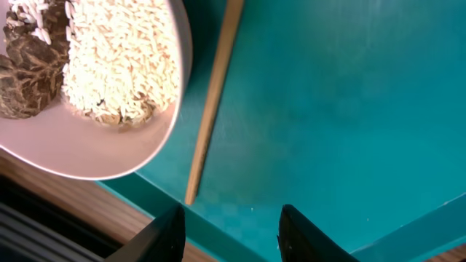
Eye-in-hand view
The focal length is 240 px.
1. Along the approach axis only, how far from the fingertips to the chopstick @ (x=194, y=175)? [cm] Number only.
6.1
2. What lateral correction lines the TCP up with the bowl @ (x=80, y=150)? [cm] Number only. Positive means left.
+8.1
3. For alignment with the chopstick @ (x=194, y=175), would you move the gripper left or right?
left
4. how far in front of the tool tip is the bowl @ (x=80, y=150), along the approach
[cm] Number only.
3.7
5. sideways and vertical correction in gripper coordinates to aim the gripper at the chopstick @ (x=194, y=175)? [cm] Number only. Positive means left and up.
[+2.5, -2.3]
